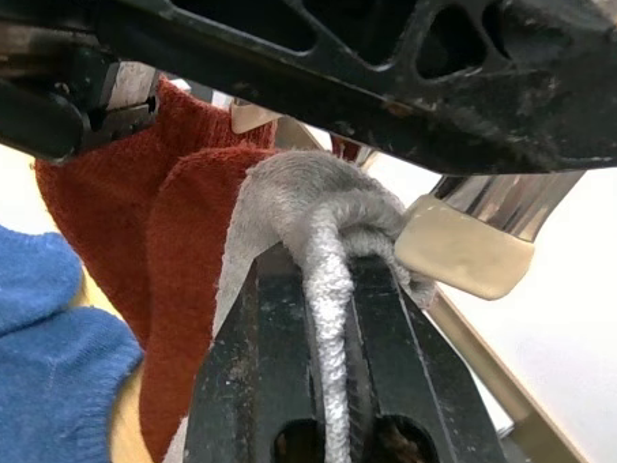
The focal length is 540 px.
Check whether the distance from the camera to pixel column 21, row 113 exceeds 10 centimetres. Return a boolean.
false
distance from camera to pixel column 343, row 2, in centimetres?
6.1 centimetres or so.
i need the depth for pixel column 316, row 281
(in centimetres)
7.0 centimetres.
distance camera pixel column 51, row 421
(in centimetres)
Its depth is about 25.6 centimetres.
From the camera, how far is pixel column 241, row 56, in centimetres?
The camera is 6.5 centimetres from pixel column 241, row 56.
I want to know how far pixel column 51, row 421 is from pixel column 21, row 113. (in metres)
It comes to 0.233 metres.
